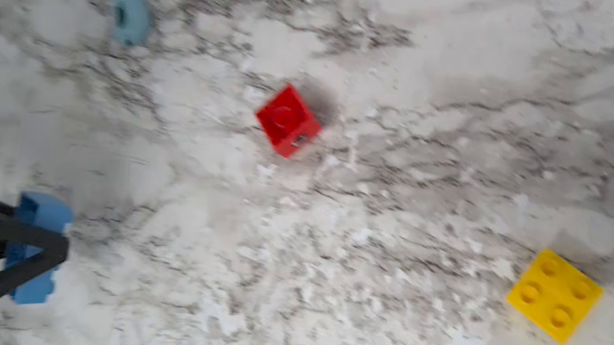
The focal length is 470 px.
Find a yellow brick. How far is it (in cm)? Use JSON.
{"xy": [555, 295], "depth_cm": 22.7}
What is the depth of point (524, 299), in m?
0.230
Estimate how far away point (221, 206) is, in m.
0.332
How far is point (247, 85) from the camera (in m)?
0.347
